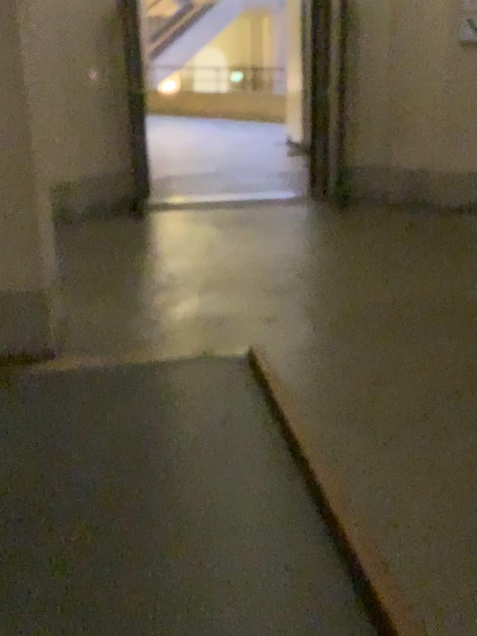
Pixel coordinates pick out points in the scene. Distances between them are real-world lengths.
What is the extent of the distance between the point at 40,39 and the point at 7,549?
310 cm

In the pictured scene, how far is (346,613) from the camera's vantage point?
1935mm

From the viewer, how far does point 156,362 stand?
3988 mm

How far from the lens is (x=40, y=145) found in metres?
4.48

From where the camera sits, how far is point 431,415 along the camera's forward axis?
3448 millimetres

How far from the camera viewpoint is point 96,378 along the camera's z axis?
3.76 metres

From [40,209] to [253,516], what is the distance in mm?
2188

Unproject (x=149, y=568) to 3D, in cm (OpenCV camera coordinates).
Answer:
(-22, 62, 217)

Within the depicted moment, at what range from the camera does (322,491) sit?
7.87 ft

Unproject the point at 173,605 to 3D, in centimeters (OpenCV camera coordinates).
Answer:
(-15, 66, 200)

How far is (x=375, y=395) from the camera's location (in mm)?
3652

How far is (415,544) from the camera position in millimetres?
2582

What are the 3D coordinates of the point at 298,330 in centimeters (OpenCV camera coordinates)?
(31, 6, 443)

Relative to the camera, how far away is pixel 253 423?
3.15 meters
